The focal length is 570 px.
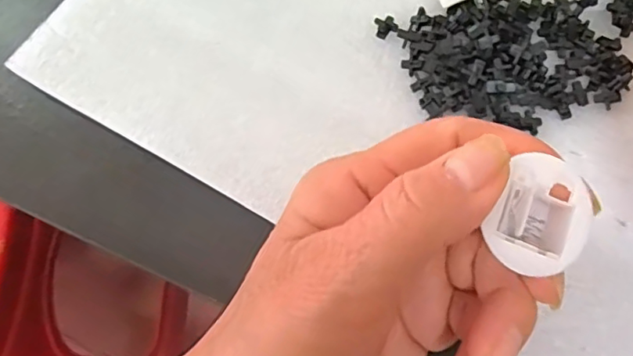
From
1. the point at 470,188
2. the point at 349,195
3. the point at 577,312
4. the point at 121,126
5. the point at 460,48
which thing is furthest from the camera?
the point at 121,126

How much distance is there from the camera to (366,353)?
0.520ft

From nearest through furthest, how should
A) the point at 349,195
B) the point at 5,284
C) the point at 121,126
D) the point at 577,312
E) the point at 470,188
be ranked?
the point at 470,188 < the point at 349,195 < the point at 577,312 < the point at 121,126 < the point at 5,284

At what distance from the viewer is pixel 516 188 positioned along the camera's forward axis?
15.4 cm

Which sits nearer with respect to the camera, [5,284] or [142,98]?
[142,98]

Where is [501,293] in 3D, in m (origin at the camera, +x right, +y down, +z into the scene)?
(0.054, 0.034, 0.164)

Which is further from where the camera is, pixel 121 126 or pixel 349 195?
pixel 121 126

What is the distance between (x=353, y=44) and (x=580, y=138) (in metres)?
0.102

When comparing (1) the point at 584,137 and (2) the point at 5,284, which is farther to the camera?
(2) the point at 5,284

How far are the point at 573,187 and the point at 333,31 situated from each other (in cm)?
13.2

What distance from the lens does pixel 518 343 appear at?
16.1cm

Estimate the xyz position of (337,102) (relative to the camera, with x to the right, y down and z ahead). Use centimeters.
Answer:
(0.9, -3.2, 23.6)

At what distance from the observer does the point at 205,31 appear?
0.258 meters

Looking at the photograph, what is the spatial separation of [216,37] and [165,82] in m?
0.029

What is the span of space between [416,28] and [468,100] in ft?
0.134

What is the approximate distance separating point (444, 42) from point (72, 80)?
0.536 ft

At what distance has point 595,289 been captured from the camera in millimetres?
197

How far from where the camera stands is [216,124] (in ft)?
0.803

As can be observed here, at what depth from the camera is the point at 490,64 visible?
0.221 metres

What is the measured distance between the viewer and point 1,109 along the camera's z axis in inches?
10.91

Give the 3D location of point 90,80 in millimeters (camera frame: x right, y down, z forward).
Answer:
(-97, -44, 263)

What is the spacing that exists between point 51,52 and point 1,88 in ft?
0.103

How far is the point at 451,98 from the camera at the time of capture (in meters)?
0.224
